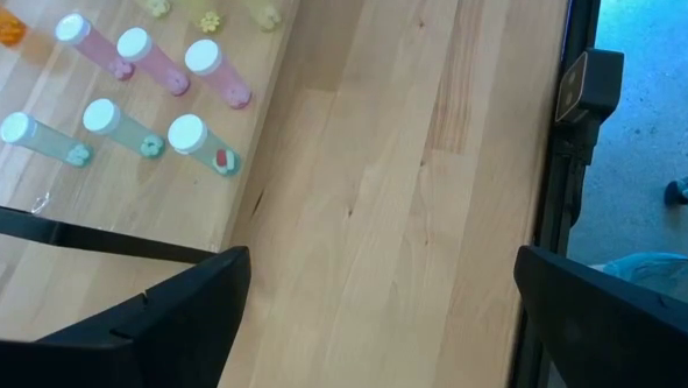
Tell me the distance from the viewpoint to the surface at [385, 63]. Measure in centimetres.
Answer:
approximately 36.9cm
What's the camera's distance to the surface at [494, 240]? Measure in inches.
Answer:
approximately 11.9in
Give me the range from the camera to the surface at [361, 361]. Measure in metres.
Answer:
approximately 0.295m
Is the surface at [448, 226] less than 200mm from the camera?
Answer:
no
